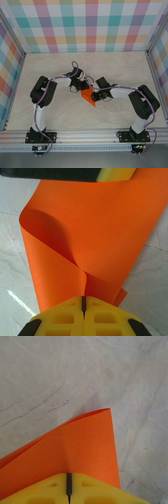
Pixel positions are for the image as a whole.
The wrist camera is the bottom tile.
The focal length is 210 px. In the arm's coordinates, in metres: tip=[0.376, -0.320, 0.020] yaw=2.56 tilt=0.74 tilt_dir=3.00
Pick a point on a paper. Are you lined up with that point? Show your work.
Paper: at (78, 445)
Where the gripper would land if lowered straight down: (66, 482)
Error right in the image ≈ 0.006 m
Error up in the image ≈ 0.017 m
Image right, in the arm's axes = (cos(yaw), sin(yaw)) = (cos(2.56), sin(2.56)) = (-0.836, 0.549)
Image up, in the arm's axes = (-sin(yaw), cos(yaw)) = (-0.549, -0.836)
Move = error right × image right + error up × image up = 0.006 × (-0.836, 0.549) + 0.017 × (-0.549, -0.836) = (-0.014, -0.011) m
New position = tip + move = (0.376, -0.320) + (-0.014, -0.011) = (0.362, -0.331) m
Distance to move = √((-0.014)² + (-0.011)²) = 0.018 m
Lined up (within 0.02 m)? 0.018 < 0.02, so yes
